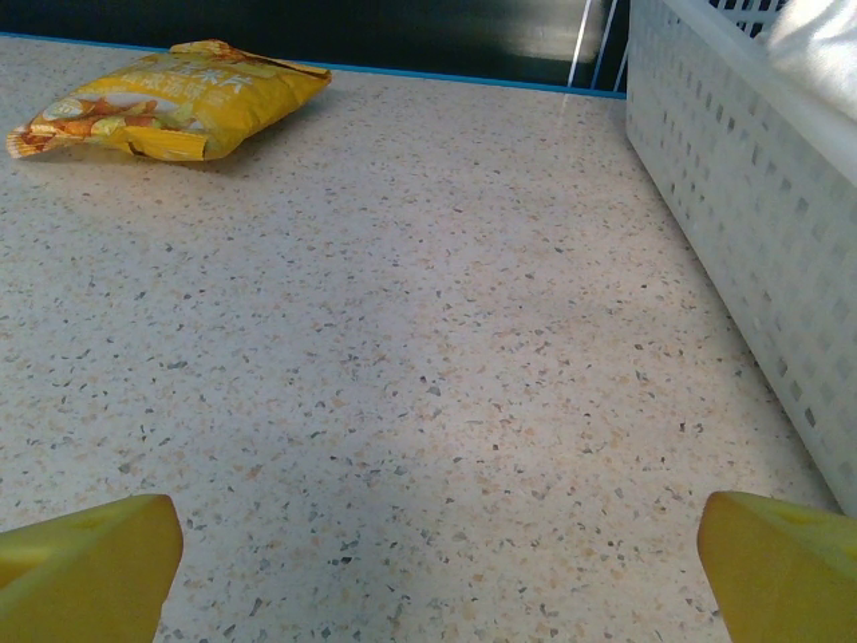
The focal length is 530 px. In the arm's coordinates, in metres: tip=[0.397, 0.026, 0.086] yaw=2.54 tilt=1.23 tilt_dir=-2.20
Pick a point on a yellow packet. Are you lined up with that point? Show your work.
Yellow packet: pixel (168, 101)
Spot straight below the gripper: (421, 632)
Offset right in the picture ≈ -0.148 m
Offset up in the picture ≈ 0.258 m
Picture right, in the arm's axes = (cos(yaw), sin(yaw)) = (cos(2.54), sin(2.54)) = (-0.824, 0.566)
Picture up, in the arm's axes = (-sin(yaw), cos(yaw)) = (-0.566, -0.824)
Move = offset right · picture right + offset up · picture up = -0.148 · (-0.824, 0.566) + 0.258 · (-0.566, -0.824) = (-0.024, -0.296) m
Target = tip + move = (0.397, 0.026) + (-0.024, -0.296) = (0.373, -0.270) m
Length of the move = √((-0.024)² + (-0.296)²) = 0.297 m
Lined up (within 0.02 m)? 0.297 ≥ 0.02, so no
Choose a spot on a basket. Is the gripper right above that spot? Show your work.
Basket: pixel (750, 229)
Spot straight below the gripper: (421, 632)
Offset right in the picture ≈ 0.124 m
Offset up in the picture ≈ 0.127 m
Picture right, in the arm's axes = (cos(yaw), sin(yaw)) = (cos(2.54), sin(2.54)) = (-0.824, 0.566)
Picture up, in the arm's axes = (-sin(yaw), cos(yaw)) = (-0.566, -0.824)
Move = offset right · picture right + offset up · picture up = 0.124 · (-0.824, 0.566) + 0.127 · (-0.566, -0.824) = (-0.174, -0.034) m
Target = tip + move = (0.397, 0.026) + (-0.174, -0.034) = (0.223, -0.008) m
Length of the move = √((-0.174)² + (-0.034)²) = 0.177 m
Lined up (within 0.02 m)? 0.177 ≥ 0.02, so no
